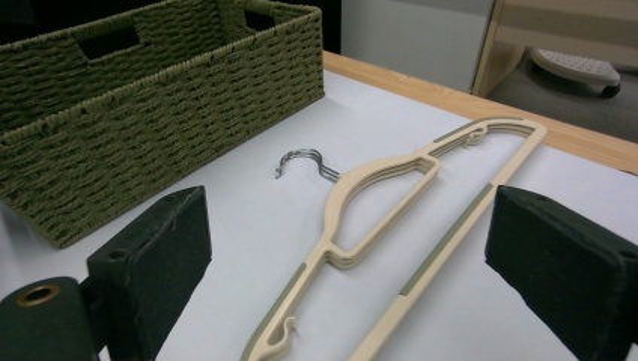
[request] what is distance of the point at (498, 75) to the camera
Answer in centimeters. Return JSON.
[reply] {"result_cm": 157.0}
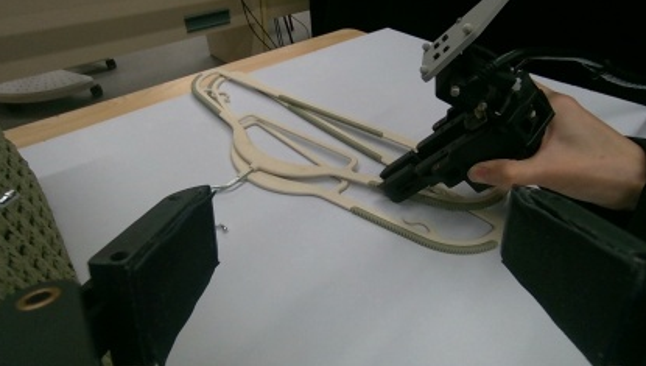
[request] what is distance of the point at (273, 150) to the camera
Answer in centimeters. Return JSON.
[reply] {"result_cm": 36.0}
